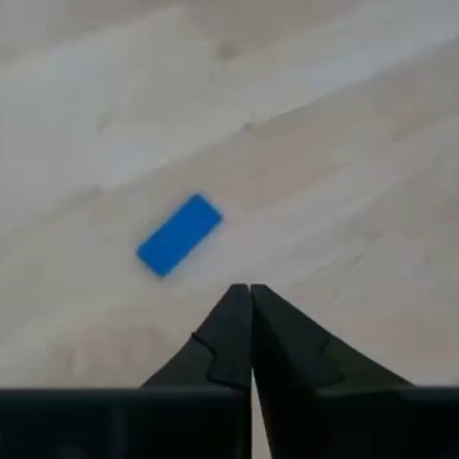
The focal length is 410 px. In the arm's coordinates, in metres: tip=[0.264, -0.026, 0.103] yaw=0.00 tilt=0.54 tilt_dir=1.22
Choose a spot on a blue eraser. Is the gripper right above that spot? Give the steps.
Blue eraser: at (165, 249)
Spot straight below the gripper: (189, 302)
Offset right in the picture ~ -0.013 m
Offset up in the picture ~ 0.028 m
Picture right, in the arm's axes = (cos(yaw), sin(yaw)) = (cos(0.00), sin(0.00)) = (1.000, 0.000)
Picture up, in the arm's axes = (-sin(yaw), cos(yaw)) = (0.000, 1.000)
Move = offset right * picture right + offset up * picture up = -0.013 * (1.000, 0.000) + 0.028 * (0.000, 1.000) = (-0.013, 0.028) m
Goal = tip + move = (0.264, -0.026) + (-0.013, 0.028) = (0.251, 0.002) m
Length of the move = sqrt((-0.013)**2 + 0.028**2) = 0.031 m
Lined up (within 0.02 m)? 0.031 >= 0.02, so no
